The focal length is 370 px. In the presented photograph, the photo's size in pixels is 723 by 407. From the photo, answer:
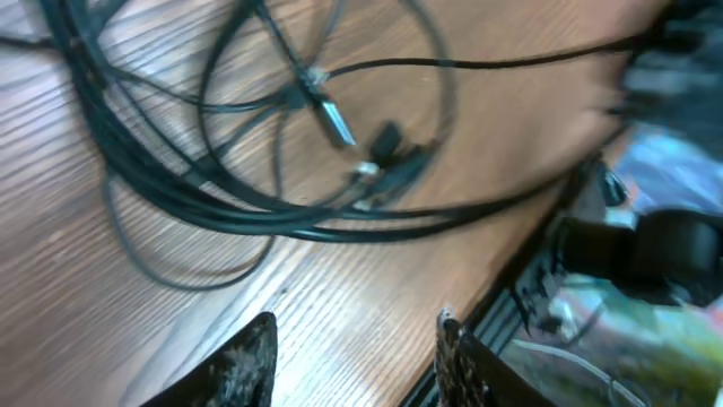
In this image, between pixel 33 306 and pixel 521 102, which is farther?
pixel 521 102

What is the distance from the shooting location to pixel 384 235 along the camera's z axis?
315mm

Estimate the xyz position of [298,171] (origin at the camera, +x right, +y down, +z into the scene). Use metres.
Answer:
(-0.046, -0.024, 0.268)

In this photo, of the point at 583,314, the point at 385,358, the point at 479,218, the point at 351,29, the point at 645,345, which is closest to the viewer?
the point at 351,29

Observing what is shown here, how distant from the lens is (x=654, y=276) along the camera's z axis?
31.3 cm

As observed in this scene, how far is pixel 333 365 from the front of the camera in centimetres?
29.6

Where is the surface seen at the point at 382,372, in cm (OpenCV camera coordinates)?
(1.8, 14.9, 32.5)

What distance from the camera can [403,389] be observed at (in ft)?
1.116

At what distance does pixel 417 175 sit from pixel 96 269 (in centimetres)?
24.4

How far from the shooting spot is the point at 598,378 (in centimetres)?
124.3

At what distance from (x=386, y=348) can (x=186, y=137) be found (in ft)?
0.774

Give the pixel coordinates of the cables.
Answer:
(282, 215)

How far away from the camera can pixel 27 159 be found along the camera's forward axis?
18.5cm

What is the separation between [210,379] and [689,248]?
39.0 centimetres

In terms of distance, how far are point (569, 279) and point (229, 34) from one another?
0.409m

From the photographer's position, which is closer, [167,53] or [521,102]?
[167,53]

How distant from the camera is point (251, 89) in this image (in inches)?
9.62

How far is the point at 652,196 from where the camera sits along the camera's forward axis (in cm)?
95.8
